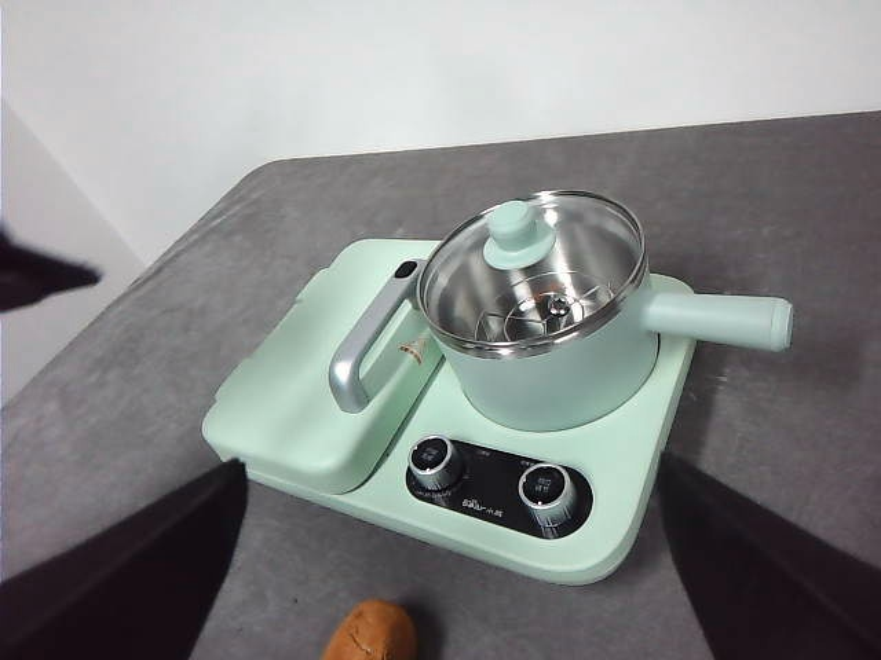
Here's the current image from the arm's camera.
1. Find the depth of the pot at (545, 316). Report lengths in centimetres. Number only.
42.2
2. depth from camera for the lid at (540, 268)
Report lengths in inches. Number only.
16.4
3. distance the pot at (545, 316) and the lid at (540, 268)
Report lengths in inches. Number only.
1.3
